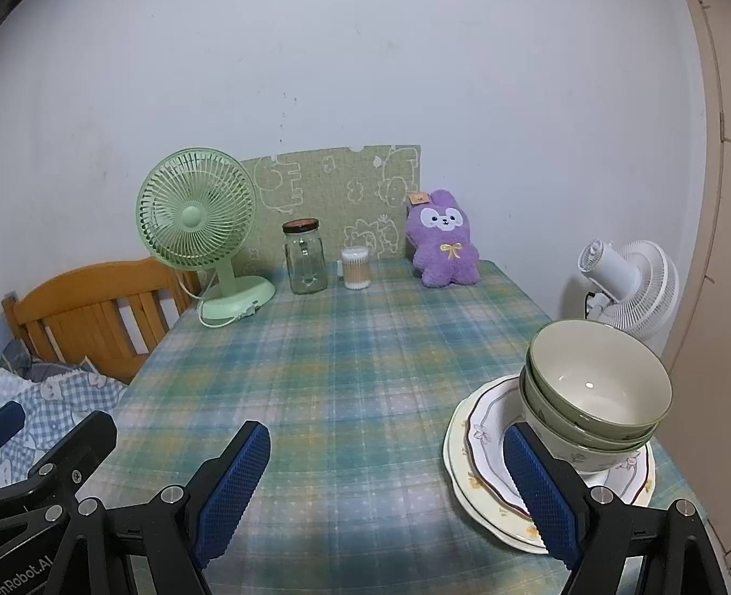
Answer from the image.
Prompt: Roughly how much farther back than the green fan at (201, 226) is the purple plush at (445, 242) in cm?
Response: 15.6 cm

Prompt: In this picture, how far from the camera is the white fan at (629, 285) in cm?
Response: 61.5 cm

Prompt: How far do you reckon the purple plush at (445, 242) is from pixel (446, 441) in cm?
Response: 45.4 cm

